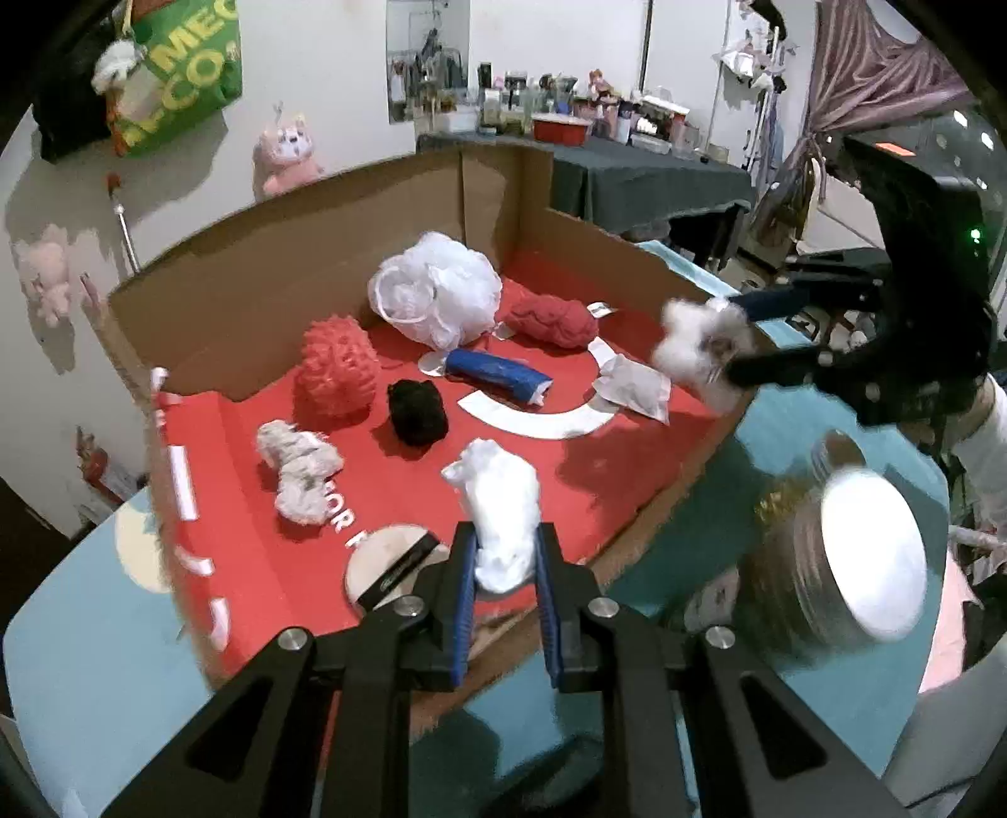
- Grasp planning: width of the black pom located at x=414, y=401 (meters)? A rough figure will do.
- 0.03 m.
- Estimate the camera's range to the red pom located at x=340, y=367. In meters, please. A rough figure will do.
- 0.20 m.
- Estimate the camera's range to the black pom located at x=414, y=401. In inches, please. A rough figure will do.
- 8 in.
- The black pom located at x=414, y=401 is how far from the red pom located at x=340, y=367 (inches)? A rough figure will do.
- 2 in.
